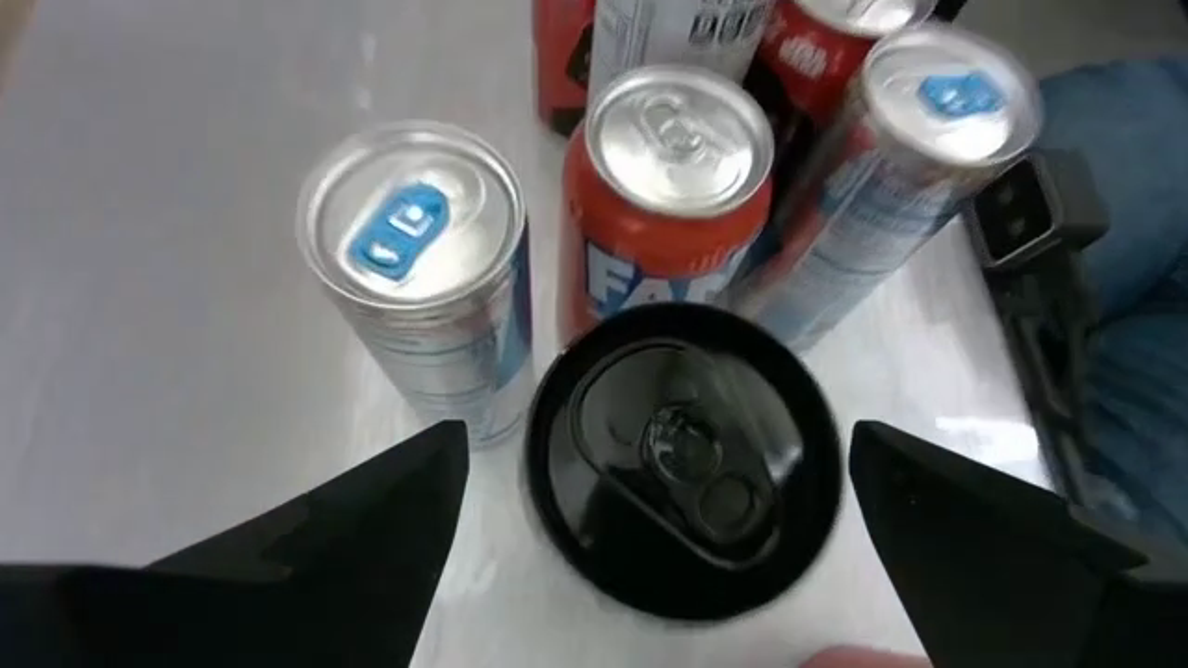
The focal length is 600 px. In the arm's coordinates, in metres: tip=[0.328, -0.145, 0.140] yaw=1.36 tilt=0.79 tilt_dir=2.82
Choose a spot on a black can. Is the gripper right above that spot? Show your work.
Black can: at (678, 455)
Going straight down, the gripper lands at: (654, 444)
Gap right in the picture ≈ 0.003 m
Gap up in the picture ≈ -0.003 m
Picture right, in the arm's axes = (cos(yaw), sin(yaw)) = (cos(1.36), sin(1.36)) = (0.209, 0.978)
Picture up, in the arm's axes = (-sin(yaw), cos(yaw)) = (-0.978, 0.209)
Move = gap right × picture right + gap up × picture up = 0.003 × (0.209, 0.978) + (-0.003) × (-0.978, 0.209) = (0.004, 0.002) m
New position = tip + move = (0.328, -0.145) + (0.004, 0.002) = (0.332, -0.143) m
Length of the move = √(0.004² + 0.002²) = 0.004 m
Lined up (within 0.02 m)? 0.004 < 0.02, so yes
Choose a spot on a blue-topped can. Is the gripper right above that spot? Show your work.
Blue-topped can: at (413, 279)
Going straight down, the gripper lands at: (654, 444)
Gap right in the picture ≈ -0.052 m
Gap up in the picture ≈ 0.040 m
Picture right, in the arm's axes = (cos(yaw), sin(yaw)) = (cos(1.36), sin(1.36)) = (0.209, 0.978)
Picture up, in the arm's axes = (-sin(yaw), cos(yaw)) = (-0.978, 0.209)
Move = gap right × picture right + gap up × picture up = -0.052 × (0.209, 0.978) + 0.040 × (-0.978, 0.209) = (-0.050, -0.042) m
New position = tip + move = (0.328, -0.145) + (-0.050, -0.042) = (0.278, -0.187) m
Length of the move = √((-0.050)² + (-0.042)²) = 0.065 m
Lined up (within 0.02 m)? 0.065 ≥ 0.02, so no
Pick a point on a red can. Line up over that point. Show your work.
Red can: at (671, 177)
Going straight down, the gripper lands at: (654, 444)
Gap right in the picture ≈ 0.012 m
Gap up in the picture ≈ 0.081 m
Picture right, in the arm's axes = (cos(yaw), sin(yaw)) = (cos(1.36), sin(1.36)) = (0.209, 0.978)
Picture up, in the arm's axes = (-sin(yaw), cos(yaw)) = (-0.978, 0.209)
Move = gap right × picture right + gap up × picture up = 0.012 × (0.209, 0.978) + 0.081 × (-0.978, 0.209) = (-0.077, 0.029) m
New position = tip + move = (0.328, -0.145) + (-0.077, 0.029) = (0.251, -0.116) m
Length of the move = √((-0.077)² + 0.029²) = 0.082 m
Lined up before moving (within 0.02 m)? 0.082 ≥ 0.02, so no
